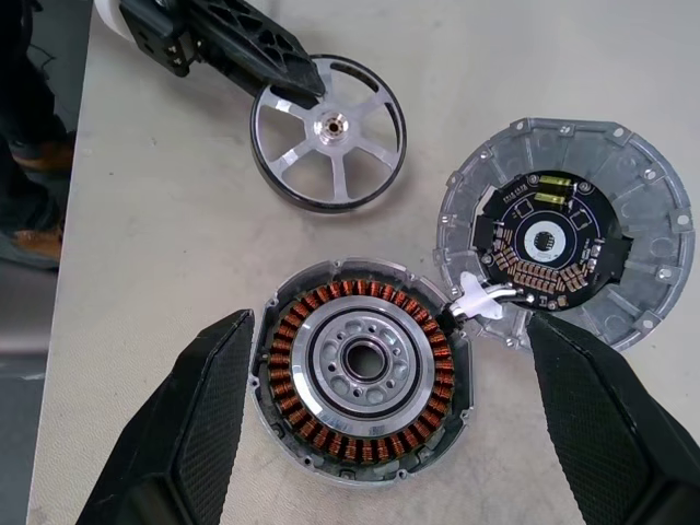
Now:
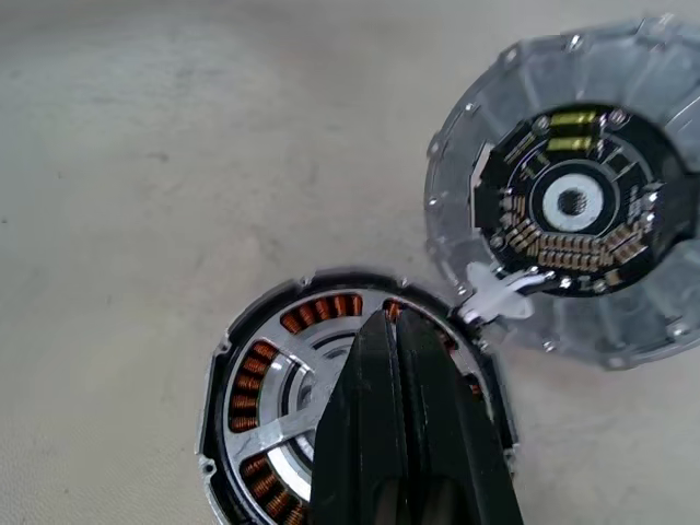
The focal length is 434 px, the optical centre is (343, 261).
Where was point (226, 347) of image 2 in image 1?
[274, 302]
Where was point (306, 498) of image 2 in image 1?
[318, 416]
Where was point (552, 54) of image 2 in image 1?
[549, 131]
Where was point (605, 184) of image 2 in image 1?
[569, 232]
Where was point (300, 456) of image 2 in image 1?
[317, 387]
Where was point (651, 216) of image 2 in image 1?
[595, 261]
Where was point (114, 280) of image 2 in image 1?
[188, 235]
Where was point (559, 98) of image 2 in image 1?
[547, 165]
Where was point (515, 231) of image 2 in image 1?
[501, 254]
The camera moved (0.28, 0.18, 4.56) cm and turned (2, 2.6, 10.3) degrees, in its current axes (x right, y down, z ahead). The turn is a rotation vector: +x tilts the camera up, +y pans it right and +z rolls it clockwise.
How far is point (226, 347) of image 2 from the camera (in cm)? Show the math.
In image 1: (274, 302)
Lens distortion: small
Without the rotation = (274, 302) rotated by (-2, -2.6, -10.3) degrees = (263, 331)
Shift in x = 263 - 226 = 37 px
Pixels from centre = 263 - 343 = -80 px
Depth = (focal length * move right - pixels from centre * move ahead) / shift = (434 * 0.28 - (-80) * 4.56) / 37 = (121.52 - (-364.8)) / 37 = 486.32 / 37 = 13.1 cm
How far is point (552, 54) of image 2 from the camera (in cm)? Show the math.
In image 1: (549, 131)
Lens distortion: small
Without the rotation = (549, 131) rotated by (-2, -2.6, -10.3) degrees = (499, 118)
Shift in y = 118 - 54 = 64 px
Pixels from centre = 118 - 261 = -143 px
Depth = (focal length * move down - pixels from centre * move ahead) / shift = (434 * 0.18 - (-143) * 4.56) / 64 = (78.12 - (-652.08)) / 64 = 730.2 / 64 = 11.4 cm
